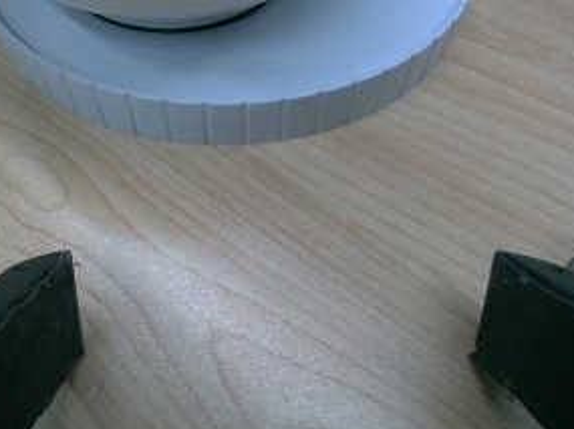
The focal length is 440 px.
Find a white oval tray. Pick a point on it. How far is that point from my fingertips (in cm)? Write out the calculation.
Where the fingertips would meet: at (275, 266), depth ≈ 11.2 cm
White oval tray: at (272, 77), depth ≈ 11.8 cm
Forward = object depth - fingertip depth = 11.8 - 11.2 = 0.6 cm
Right of the fingertips ≈ 0.0 cm
Down from the fingertips ≈ -5.1 cm
Total distance = sqrt(forward^2 + right^2 + down^2) = sqrt(0.6^2 + 0.0^2 + (-5.1)^2) = 5.1 cm
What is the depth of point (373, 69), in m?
0.118
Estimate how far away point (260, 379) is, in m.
0.094
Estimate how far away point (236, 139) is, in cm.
12.2
